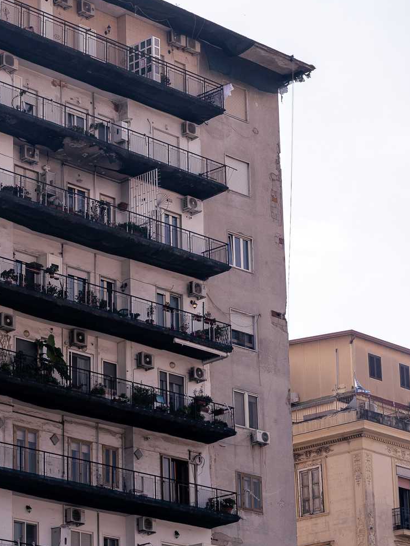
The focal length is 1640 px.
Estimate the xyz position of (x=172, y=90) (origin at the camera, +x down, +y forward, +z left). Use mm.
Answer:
(-6225, 55598, 1103)

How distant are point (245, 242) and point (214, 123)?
4.49 metres

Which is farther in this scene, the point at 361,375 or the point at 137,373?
the point at 361,375

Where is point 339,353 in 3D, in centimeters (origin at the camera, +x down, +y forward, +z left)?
(334, 6773, -557)

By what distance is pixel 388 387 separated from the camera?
6847 centimetres

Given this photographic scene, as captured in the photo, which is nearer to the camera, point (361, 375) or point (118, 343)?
point (118, 343)

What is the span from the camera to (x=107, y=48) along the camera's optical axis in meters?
56.0

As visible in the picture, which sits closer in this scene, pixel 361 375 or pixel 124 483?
pixel 124 483

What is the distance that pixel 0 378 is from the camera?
4697 centimetres

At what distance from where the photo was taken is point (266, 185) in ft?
198

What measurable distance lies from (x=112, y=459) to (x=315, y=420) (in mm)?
14845

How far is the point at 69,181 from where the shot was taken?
53.0 metres

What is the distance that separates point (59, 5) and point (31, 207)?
28.9 feet

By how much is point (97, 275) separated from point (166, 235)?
136 inches

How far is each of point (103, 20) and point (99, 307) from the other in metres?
11.1

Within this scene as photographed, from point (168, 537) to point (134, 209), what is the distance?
1080 cm

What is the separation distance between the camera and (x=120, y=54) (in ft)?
185

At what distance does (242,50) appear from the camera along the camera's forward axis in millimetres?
60119

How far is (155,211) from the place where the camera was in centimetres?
5467

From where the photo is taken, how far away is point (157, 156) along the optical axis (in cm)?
5593

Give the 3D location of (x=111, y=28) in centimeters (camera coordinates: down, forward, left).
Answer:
(-853, 5681, 325)
